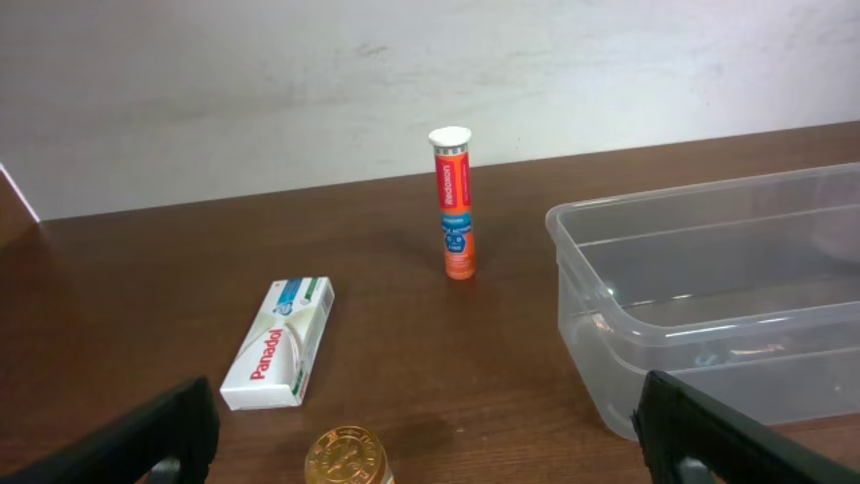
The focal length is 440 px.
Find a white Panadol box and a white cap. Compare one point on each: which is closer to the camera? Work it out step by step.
White Panadol box: at (266, 378), depth ≈ 29.4 cm
White cap: at (449, 136), depth ≈ 34.1 cm
Comparison: 29.4 < 34.1
Answer: white Panadol box
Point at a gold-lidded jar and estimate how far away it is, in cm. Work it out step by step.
Location: (347, 461)
Edges: (308, 455), (384, 455)
Size in pixels = 384 - 308 = 76 px
True size ≈ 3.8 cm
Distance = focal length * true size / size in pixels = 440 * 3.8 / 76 = 22.0 cm
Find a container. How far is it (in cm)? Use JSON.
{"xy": [708, 269], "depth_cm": 33.8}
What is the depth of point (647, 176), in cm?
54.3
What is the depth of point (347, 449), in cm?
21.4
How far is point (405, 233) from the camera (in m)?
0.489
